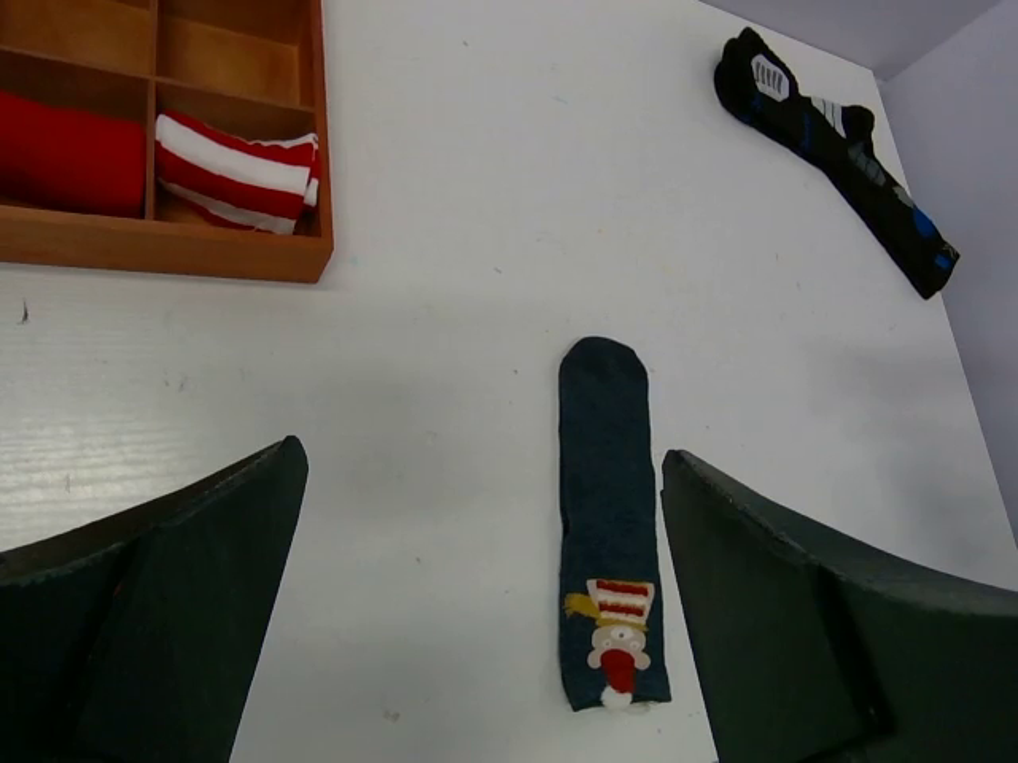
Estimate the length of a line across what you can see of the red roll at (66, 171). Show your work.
Physical size ≈ 4.8 cm
Edges: (58, 208), (80, 112)
Size in pixels = √((80 − 58)² + (208 − 112)²) = 98 px
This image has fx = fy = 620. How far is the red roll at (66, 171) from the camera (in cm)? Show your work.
Depth = focal length × physical size / size in pixels = 620 × 4.8 / 98 = 30.4 cm
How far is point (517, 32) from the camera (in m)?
0.521
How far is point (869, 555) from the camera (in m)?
0.086
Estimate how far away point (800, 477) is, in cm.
53.9
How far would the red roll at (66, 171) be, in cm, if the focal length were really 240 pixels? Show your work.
Depth = focal length × physical size / size in pixels = 240 × 4.8 / 98 = 11.8 cm
